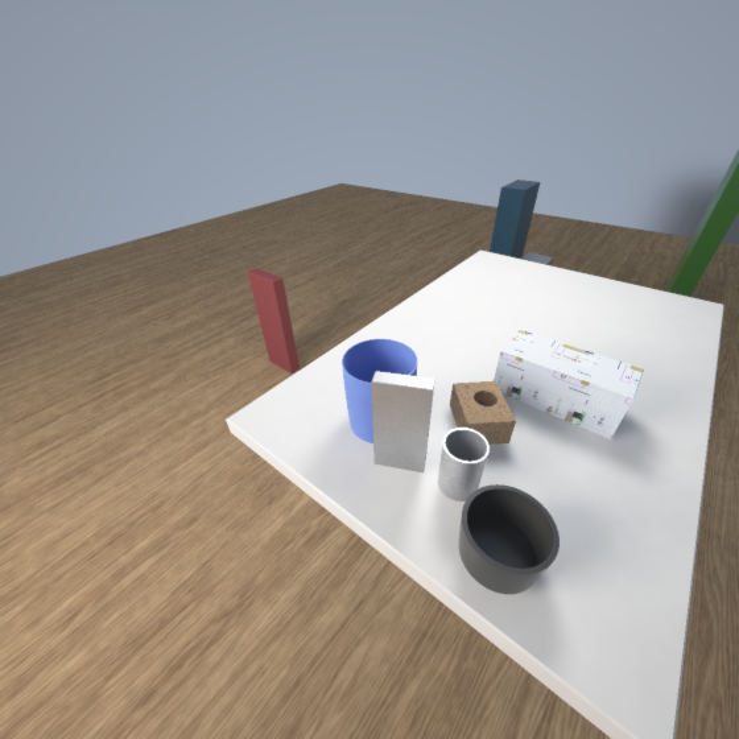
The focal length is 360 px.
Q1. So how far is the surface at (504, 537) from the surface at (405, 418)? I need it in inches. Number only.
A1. 5.9

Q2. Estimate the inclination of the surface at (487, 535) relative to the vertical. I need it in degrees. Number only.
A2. 90

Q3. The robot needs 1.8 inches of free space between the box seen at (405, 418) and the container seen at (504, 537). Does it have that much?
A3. Yes

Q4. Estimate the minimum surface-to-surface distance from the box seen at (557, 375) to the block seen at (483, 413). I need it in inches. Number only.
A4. 1.0

